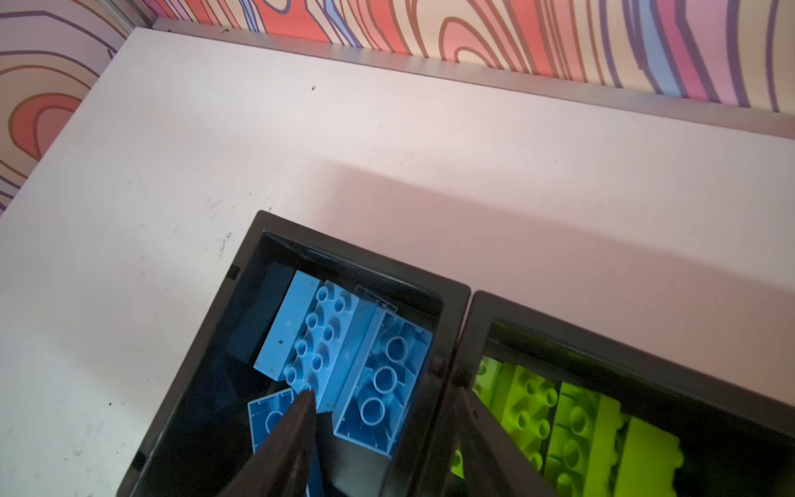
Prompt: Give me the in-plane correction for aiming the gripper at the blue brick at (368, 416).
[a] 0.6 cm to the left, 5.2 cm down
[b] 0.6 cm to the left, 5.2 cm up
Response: [a] 0.6 cm to the left, 5.2 cm down

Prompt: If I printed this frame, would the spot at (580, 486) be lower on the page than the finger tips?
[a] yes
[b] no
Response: [a] yes

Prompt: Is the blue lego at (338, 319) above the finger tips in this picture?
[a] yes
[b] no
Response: [a] yes

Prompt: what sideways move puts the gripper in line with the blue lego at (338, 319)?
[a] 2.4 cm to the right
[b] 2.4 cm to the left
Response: [b] 2.4 cm to the left

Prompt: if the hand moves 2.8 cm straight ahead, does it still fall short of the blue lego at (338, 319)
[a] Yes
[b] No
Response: [a] Yes

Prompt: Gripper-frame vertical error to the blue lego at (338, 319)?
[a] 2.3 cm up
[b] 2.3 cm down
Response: [b] 2.3 cm down

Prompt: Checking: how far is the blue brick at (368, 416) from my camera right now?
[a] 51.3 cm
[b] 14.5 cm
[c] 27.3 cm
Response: [b] 14.5 cm

